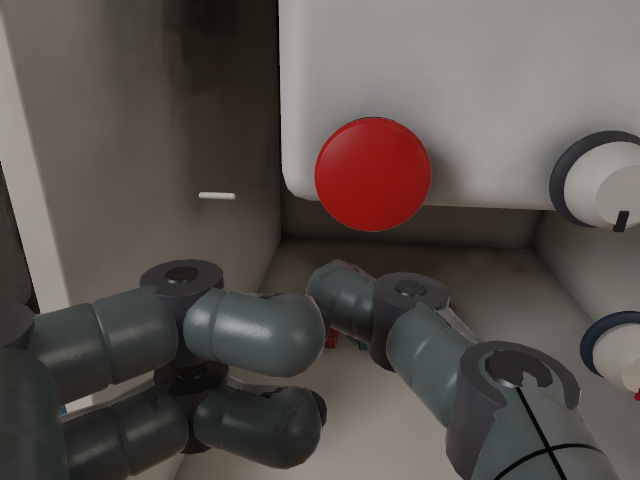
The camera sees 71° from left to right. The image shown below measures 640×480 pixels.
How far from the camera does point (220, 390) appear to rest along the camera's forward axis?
94 mm

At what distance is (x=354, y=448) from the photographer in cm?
43.9

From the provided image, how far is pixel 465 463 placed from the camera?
81 mm

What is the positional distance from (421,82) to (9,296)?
601 mm

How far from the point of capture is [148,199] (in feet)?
1.086

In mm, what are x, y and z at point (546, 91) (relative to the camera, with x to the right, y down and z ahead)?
(128, -84, 257)

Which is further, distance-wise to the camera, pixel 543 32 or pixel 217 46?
pixel 217 46

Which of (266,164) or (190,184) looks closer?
(190,184)

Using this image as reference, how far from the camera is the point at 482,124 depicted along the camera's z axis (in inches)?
10.49

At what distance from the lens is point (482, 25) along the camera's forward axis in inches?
9.71

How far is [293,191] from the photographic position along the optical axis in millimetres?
301

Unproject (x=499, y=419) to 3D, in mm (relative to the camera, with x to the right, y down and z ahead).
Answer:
(28, 28, 71)

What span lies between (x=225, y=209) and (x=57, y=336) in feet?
1.514

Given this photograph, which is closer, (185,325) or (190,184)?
(185,325)

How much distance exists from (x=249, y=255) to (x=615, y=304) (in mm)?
502

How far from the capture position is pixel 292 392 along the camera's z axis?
0.094 m

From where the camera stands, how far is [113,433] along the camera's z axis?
84mm

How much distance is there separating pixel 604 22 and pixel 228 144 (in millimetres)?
384

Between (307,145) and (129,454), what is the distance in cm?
22.1

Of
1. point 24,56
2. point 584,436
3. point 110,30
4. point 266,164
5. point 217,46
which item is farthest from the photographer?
point 266,164

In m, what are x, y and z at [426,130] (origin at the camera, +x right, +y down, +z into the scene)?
(0.064, -0.066, 0.271)

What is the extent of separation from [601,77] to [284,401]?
26.0 centimetres

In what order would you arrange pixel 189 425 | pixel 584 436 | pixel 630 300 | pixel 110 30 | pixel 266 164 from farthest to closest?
pixel 266 164 > pixel 630 300 > pixel 110 30 > pixel 189 425 > pixel 584 436
